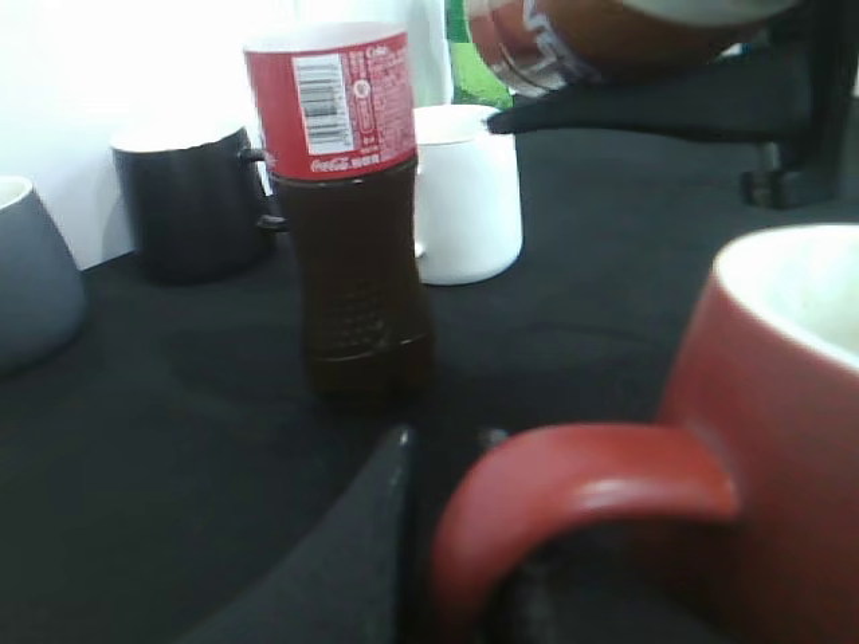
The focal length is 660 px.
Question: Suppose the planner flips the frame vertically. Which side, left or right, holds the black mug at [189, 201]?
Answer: left

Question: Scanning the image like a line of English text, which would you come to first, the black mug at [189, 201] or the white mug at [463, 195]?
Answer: the black mug

